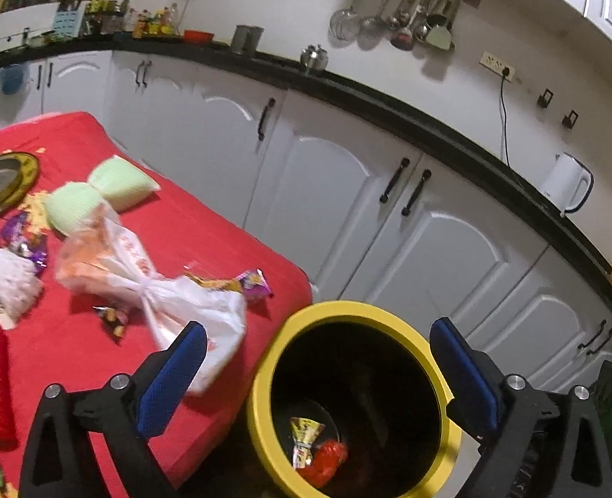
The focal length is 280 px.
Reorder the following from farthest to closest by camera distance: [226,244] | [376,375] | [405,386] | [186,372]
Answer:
[376,375]
[405,386]
[226,244]
[186,372]

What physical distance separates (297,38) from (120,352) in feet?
4.676

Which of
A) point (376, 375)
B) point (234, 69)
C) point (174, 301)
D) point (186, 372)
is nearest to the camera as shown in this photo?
point (186, 372)

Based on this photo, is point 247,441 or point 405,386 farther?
point 405,386

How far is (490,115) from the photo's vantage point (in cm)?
82.9

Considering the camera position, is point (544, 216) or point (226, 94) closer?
point (544, 216)

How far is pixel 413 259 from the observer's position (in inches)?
26.65

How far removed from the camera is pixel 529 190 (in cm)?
82.7

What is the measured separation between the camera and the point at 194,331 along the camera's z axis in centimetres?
10.1

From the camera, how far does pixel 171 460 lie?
0.124 meters

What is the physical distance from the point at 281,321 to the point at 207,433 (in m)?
0.134

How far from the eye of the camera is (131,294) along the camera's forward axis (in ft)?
0.546

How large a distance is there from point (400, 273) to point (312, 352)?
0.424m

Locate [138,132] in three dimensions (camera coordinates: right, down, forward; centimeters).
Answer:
(-79.7, -54.9, 104.2)

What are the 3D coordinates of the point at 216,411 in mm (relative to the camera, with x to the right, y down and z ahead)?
(-66, 117, 167)

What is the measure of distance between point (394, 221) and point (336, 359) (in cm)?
39.8

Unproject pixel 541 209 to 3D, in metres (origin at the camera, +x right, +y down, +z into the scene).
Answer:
(0.524, -0.089, 0.442)

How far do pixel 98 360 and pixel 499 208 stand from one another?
722 millimetres

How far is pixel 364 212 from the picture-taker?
0.695 m

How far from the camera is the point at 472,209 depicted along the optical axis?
55.0 cm

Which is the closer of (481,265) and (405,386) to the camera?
(405,386)

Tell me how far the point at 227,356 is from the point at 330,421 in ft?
1.326

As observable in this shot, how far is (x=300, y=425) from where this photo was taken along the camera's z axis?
412 millimetres
